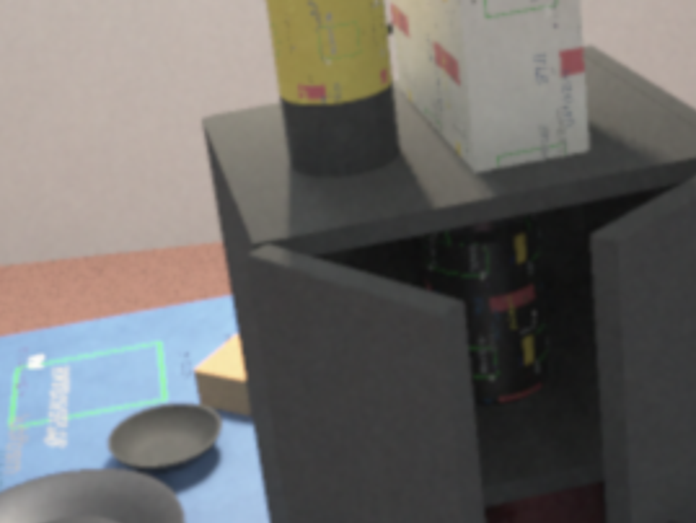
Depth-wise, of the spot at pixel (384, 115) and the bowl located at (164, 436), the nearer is the spot at pixel (384, 115).
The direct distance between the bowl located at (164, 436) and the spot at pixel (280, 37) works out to 521 millimeters.
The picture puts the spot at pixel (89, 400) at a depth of 1191 millimeters.
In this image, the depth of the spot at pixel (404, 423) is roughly 585 millimeters.
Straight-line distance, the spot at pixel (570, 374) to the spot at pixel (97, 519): 404 millimeters.
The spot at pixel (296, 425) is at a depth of 643 millimeters.
